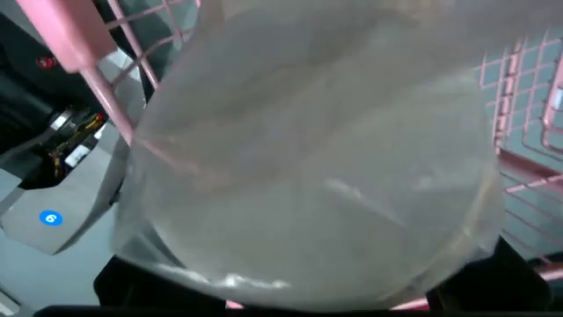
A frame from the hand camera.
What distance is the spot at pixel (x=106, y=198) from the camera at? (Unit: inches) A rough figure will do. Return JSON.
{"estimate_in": 28}
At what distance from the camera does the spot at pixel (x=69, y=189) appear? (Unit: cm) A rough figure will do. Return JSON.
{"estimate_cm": 67}
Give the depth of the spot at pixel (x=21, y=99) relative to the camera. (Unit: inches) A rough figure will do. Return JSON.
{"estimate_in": 23}
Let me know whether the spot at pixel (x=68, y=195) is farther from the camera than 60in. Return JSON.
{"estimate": false}
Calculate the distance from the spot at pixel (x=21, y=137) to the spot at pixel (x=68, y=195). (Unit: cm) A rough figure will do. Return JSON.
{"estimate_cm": 16}
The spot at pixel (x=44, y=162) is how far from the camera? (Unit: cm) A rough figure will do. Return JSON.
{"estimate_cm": 72}
